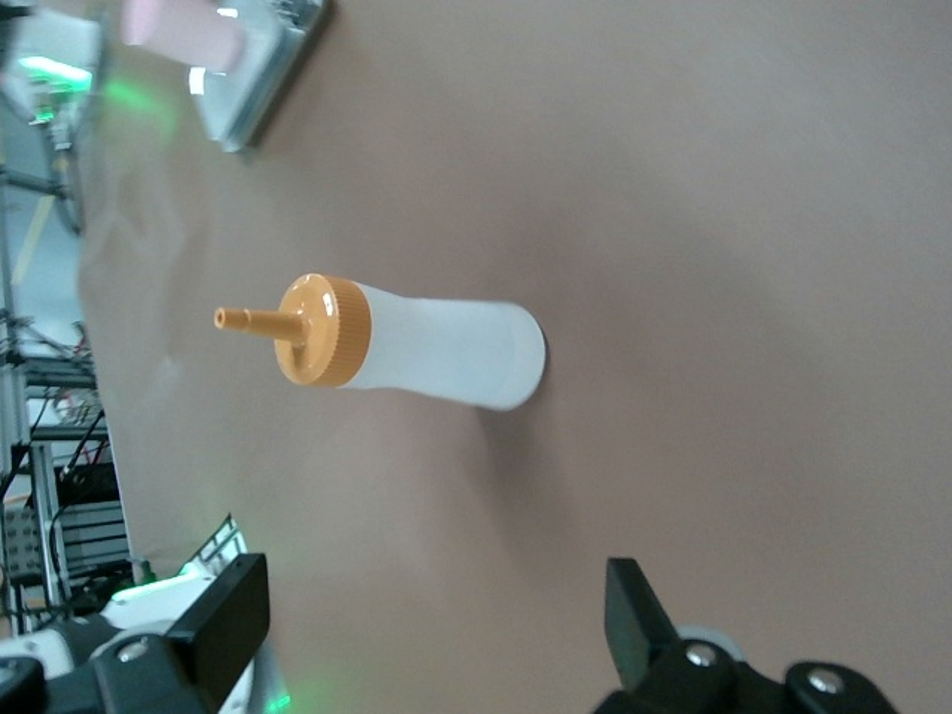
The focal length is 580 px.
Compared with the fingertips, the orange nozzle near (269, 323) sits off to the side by 8.3 cm to the left.
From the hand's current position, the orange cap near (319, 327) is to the left.
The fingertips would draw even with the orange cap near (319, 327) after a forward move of 10.3 cm.
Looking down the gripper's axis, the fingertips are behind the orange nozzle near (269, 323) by 10.5 cm.
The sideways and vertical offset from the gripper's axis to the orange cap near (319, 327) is 6.0 cm to the left and 6.2 cm up.
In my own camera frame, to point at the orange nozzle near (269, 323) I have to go up.
